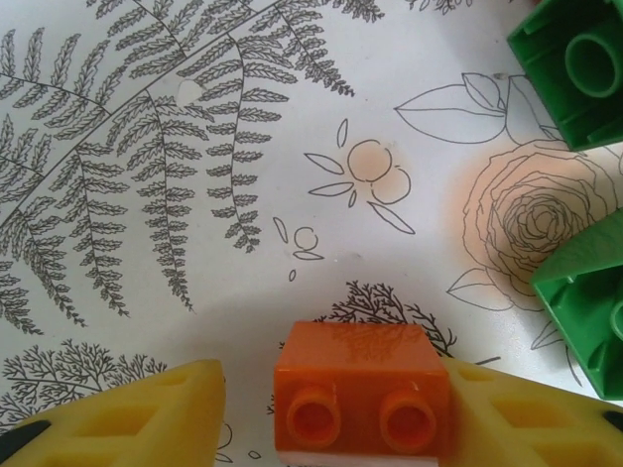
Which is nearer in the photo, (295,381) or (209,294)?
(295,381)

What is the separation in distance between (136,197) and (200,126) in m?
0.03

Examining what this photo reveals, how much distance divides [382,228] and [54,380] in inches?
3.85

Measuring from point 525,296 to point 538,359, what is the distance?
0.052 ft

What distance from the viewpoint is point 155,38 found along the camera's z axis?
97 millimetres

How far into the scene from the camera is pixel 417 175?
0.09 m

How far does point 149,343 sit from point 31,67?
0.08 m

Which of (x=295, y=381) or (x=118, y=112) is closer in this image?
(x=295, y=381)

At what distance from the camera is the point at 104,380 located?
104mm

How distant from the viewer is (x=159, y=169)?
99 millimetres

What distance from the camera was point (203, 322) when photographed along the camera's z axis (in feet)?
0.33

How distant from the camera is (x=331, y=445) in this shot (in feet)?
0.24

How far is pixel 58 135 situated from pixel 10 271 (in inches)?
1.55

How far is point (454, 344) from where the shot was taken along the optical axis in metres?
0.10

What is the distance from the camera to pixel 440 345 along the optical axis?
0.312 ft

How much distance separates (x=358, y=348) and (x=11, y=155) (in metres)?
0.10

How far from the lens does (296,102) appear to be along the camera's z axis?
3.73 inches

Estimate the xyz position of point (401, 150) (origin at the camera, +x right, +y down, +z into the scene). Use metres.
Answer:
(0.022, -0.020, 0.093)

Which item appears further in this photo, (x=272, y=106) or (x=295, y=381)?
(x=272, y=106)

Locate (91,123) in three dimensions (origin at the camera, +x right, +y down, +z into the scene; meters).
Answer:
(-0.057, -0.029, 0.100)

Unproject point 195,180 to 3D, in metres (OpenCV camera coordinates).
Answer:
(-0.029, -0.013, 0.098)
